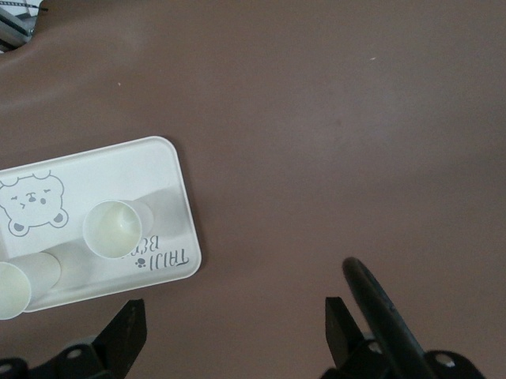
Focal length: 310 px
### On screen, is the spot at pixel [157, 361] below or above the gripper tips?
below

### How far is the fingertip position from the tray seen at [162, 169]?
around 33.9 cm

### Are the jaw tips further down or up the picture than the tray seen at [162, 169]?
down

